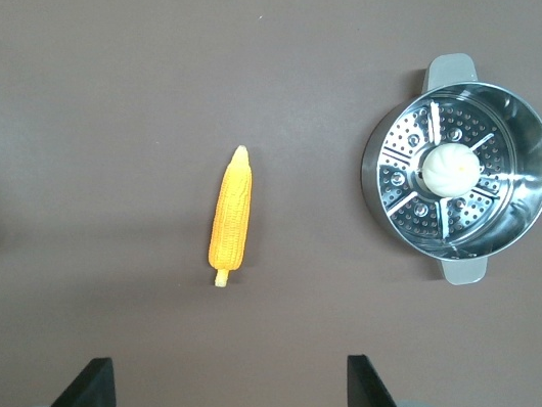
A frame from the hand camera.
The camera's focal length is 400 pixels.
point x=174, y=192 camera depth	59 cm
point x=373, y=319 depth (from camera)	63 cm
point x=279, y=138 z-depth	59 cm
